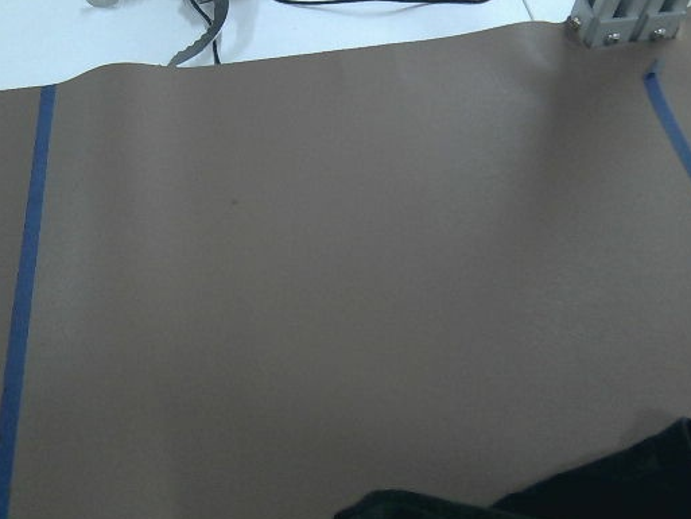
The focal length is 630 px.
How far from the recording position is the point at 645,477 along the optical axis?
29.2 cm

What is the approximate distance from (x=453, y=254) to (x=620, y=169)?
12.0cm

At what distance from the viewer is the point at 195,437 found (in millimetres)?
307

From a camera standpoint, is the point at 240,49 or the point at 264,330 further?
the point at 240,49

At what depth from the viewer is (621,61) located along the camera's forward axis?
16.66 inches

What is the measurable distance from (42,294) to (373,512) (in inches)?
8.36

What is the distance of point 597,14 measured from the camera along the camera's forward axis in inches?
15.99

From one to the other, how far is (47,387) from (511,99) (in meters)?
0.325

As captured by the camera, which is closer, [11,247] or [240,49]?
[11,247]

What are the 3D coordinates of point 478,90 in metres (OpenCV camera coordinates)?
(0.088, -0.112, 0.415)

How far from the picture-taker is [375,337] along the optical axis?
1.089ft

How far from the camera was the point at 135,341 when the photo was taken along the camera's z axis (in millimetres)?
331

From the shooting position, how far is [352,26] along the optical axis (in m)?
0.598

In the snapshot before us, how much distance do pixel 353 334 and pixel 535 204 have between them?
13.5 cm

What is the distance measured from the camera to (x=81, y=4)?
0.612m

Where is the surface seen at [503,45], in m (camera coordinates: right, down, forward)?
(0.109, -0.148, 0.432)

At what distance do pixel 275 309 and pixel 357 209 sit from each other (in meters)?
0.079

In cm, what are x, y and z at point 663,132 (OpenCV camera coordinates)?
(19.9, -7.9, 39.7)

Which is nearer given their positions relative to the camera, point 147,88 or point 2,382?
point 2,382

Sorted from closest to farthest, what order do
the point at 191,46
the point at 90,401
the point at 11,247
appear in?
the point at 90,401 < the point at 11,247 < the point at 191,46

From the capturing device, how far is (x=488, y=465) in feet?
0.987

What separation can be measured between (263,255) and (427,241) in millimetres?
94

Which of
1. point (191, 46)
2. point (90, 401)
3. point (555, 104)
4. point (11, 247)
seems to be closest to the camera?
point (90, 401)
